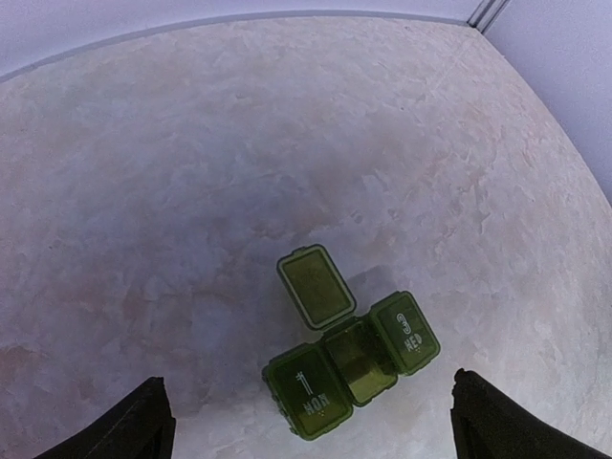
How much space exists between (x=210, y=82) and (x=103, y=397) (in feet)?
0.71

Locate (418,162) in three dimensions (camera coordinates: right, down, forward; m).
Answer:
(0.087, -0.053, 0.252)

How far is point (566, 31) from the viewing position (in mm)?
369

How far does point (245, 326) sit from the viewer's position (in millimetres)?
167

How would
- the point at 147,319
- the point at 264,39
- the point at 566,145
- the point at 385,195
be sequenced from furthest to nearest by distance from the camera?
1. the point at 566,145
2. the point at 264,39
3. the point at 385,195
4. the point at 147,319

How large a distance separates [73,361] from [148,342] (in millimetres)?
43

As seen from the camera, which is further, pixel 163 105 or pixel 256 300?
pixel 163 105

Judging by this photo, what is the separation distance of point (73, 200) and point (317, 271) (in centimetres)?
14.7

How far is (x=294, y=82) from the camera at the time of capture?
9.89 inches

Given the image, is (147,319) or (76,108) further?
(76,108)

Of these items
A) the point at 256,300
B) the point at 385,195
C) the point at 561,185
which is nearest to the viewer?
the point at 256,300

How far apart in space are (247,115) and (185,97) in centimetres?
4.7

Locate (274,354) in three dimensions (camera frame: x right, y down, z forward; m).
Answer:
(-0.016, 0.063, 0.165)

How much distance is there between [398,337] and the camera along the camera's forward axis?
0.528ft

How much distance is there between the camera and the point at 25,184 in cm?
15.8

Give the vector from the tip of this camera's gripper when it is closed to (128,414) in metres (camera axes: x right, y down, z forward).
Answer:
(-0.047, -0.003, -0.025)

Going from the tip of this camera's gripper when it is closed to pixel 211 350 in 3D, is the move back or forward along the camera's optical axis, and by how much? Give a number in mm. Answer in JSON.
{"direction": "forward", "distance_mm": 62}

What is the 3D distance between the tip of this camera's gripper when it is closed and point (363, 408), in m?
0.09

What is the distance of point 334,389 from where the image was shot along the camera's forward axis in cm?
14.1

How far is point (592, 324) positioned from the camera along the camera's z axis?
24.5cm

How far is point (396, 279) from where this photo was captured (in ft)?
0.66

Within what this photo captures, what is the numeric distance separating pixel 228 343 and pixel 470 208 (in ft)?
0.67

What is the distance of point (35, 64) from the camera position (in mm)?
199

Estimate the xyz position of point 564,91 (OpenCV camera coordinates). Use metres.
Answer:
(0.435, -0.234, 0.420)

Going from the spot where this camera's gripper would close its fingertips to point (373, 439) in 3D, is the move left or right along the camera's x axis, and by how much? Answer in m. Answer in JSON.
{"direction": "right", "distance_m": 0.035}

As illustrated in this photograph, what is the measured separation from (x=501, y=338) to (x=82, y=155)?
0.31 metres

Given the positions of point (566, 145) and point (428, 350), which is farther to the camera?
point (566, 145)
